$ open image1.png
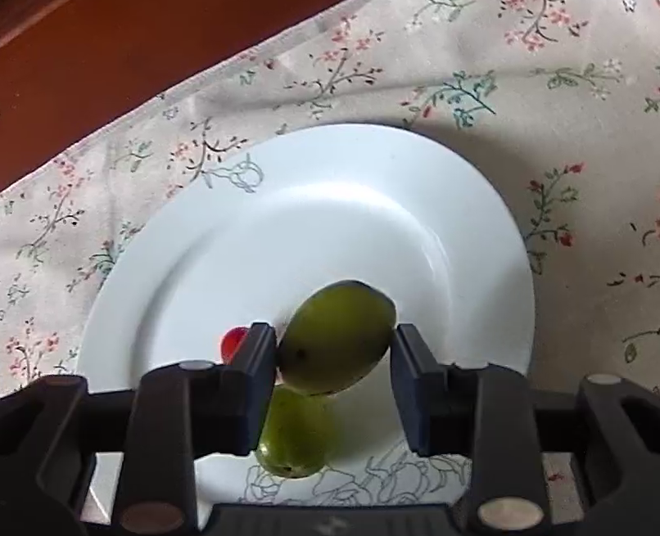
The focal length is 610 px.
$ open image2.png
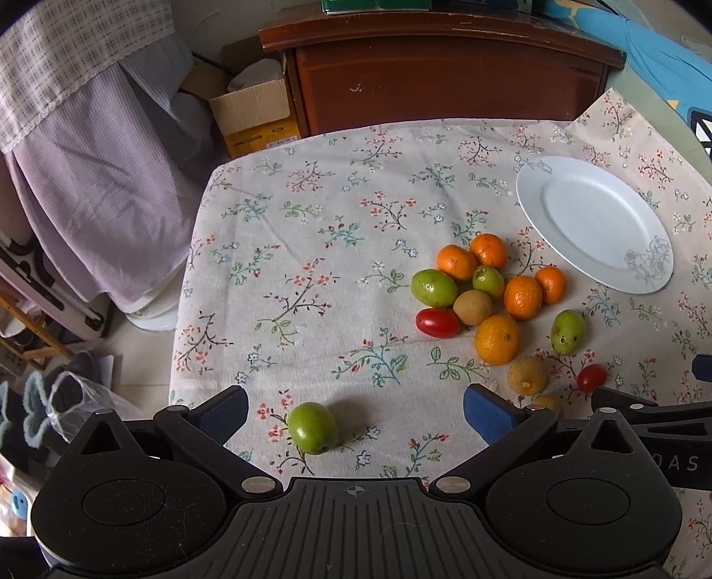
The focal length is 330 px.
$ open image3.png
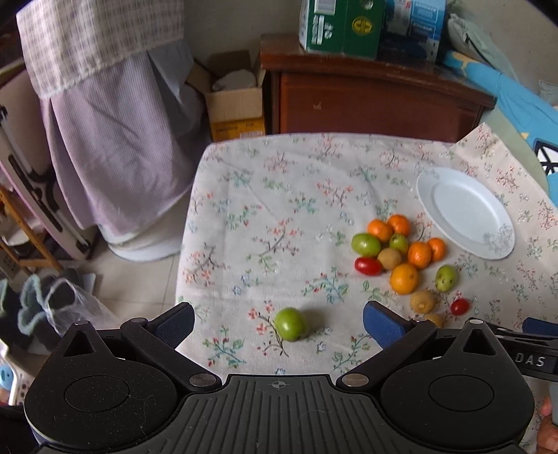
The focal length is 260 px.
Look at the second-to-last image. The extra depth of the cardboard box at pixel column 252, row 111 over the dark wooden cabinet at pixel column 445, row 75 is 5 in.
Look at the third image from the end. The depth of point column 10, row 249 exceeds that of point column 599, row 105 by 6 in.
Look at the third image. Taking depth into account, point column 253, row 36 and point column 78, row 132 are 22 in apart.
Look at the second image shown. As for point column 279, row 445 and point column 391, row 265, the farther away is point column 391, row 265.
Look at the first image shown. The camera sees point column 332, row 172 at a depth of 11 in.
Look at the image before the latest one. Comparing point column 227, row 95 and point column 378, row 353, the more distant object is point column 227, row 95.
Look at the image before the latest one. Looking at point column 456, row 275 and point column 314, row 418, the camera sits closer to point column 314, row 418.
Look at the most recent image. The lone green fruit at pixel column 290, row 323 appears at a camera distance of 9 in.
